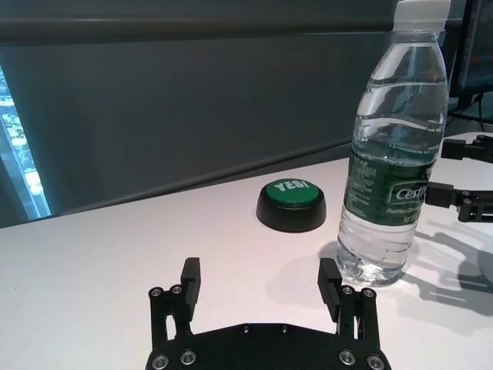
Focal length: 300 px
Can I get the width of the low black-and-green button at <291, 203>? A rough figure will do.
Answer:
79 mm
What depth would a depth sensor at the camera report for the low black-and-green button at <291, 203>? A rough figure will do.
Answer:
335 mm
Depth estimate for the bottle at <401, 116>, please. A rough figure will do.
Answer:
200 mm
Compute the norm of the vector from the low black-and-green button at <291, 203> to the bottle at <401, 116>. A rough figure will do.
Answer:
160 mm
